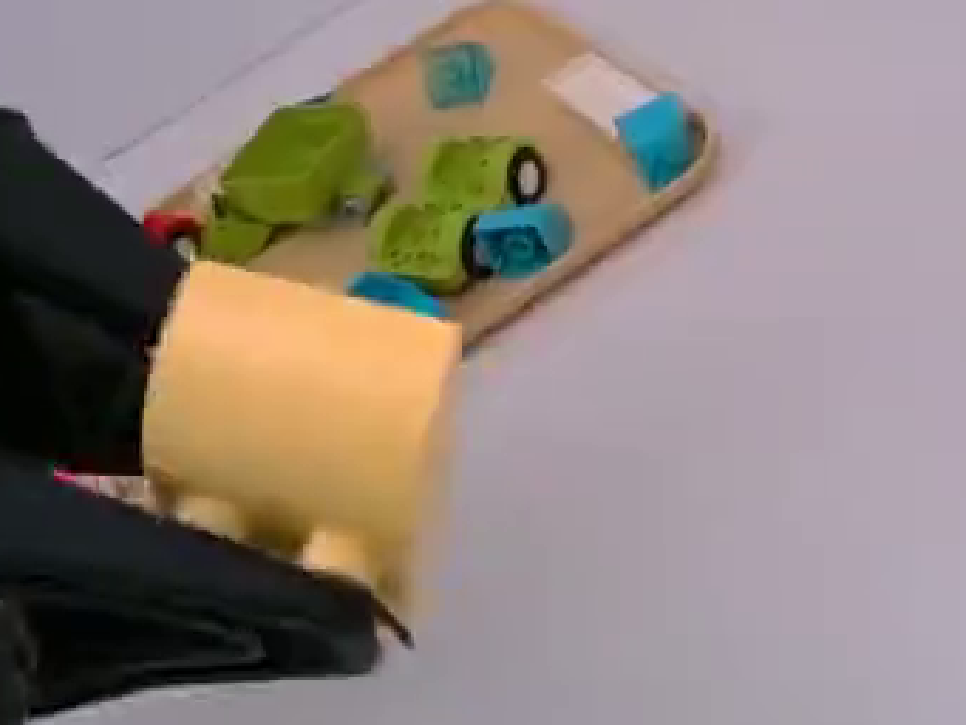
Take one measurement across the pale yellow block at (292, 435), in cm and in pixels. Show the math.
Physical span: about 2.7 cm
Edges: (267, 530), (332, 293)
Span in pixels = sqrt((332 - 267)^2 + (530 - 293)^2) = 246 px
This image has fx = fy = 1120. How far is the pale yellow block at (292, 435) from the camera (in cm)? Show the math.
Depth = focal length * physical span / span in pixels = 1120 * 2.7 / 246 = 12.3 cm
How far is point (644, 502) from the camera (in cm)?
39.6
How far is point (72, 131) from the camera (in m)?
0.762
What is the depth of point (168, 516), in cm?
12.4
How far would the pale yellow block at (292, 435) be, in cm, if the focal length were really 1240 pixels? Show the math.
Depth = focal length * physical span / span in pixels = 1240 * 2.7 / 246 = 13.6 cm
